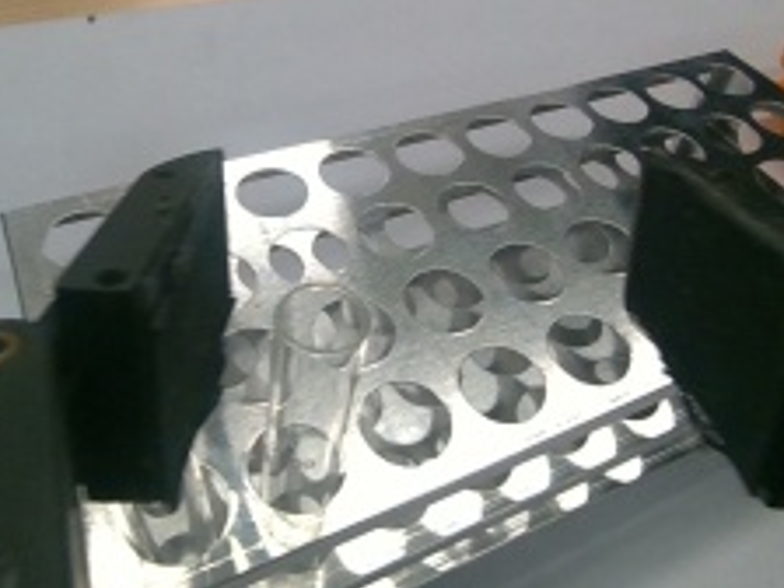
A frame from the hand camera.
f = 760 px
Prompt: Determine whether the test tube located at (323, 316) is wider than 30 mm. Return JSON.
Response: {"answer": false}

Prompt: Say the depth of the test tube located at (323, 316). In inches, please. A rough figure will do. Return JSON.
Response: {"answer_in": 7}

